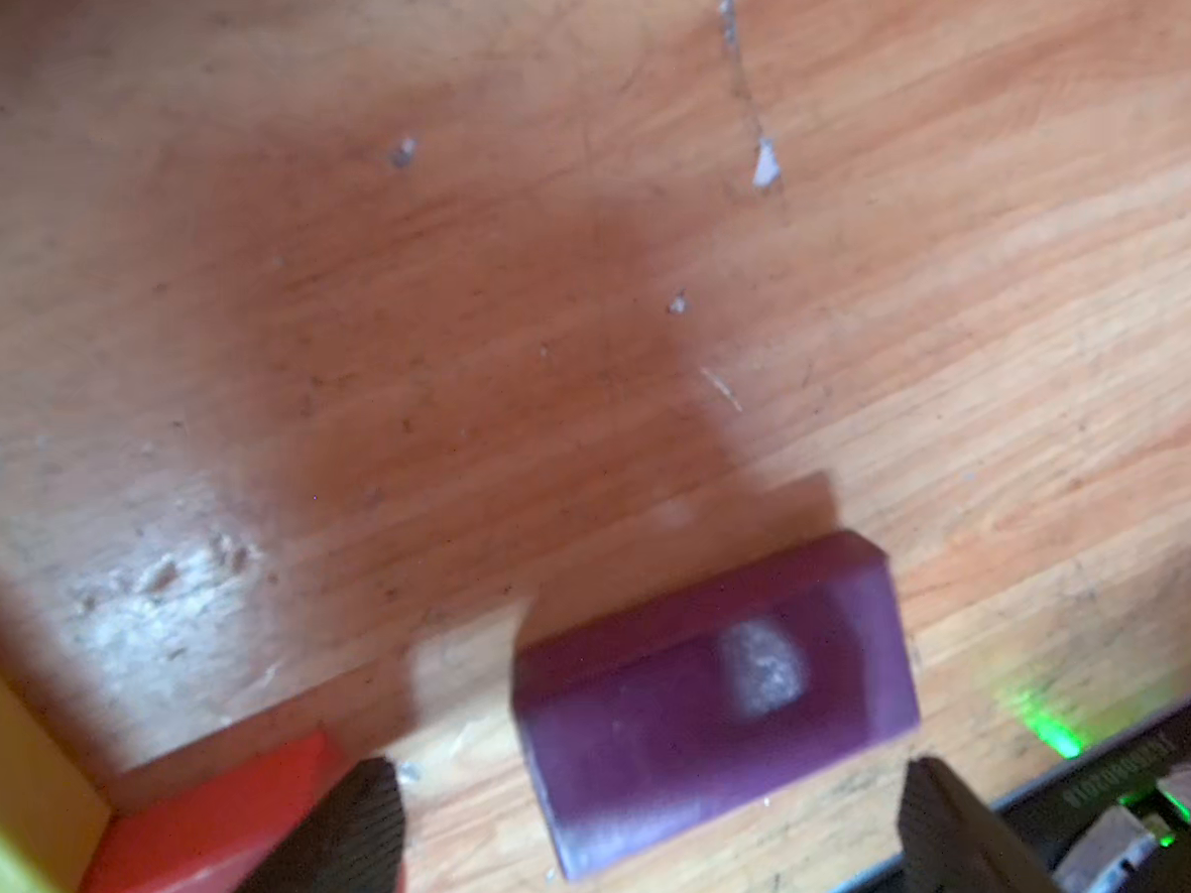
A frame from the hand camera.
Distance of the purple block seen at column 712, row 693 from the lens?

I'd estimate 101 mm.

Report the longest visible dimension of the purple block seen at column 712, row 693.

That's around 60 mm.

